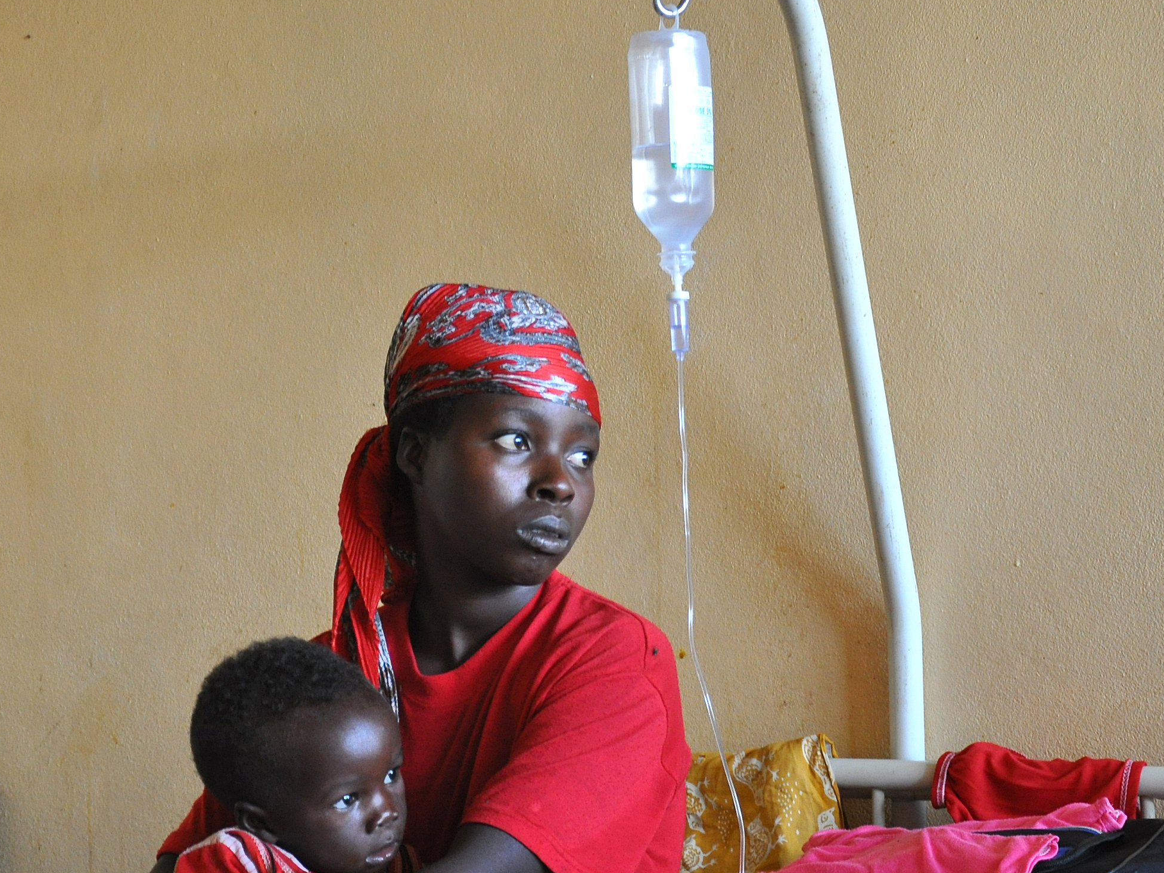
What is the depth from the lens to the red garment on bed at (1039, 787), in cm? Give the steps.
Opposite edges: (932, 783), (1140, 777)
Actual size across the line of sight ~ 27.9 cm
Size in the image = sqrt((1140 - 932)**2 + (783 - 777)**2) = 208 px
Focal length ~ 1520 px
Depth = focal length * actual size / size in the image = 1520 * 27.9 / 208 = 203.9 cm
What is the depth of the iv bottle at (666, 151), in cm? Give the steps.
Opposite edges: (668, 29), (676, 273)
Actual size across the line of sight ~ 25.2 cm
Size in the image = sqrt((676 - 668)**2 + (273 - 29)**2) = 244 px
Depth = focal length * actual size / size in the image = 1520 * 25.2 / 244 = 157.0 cm
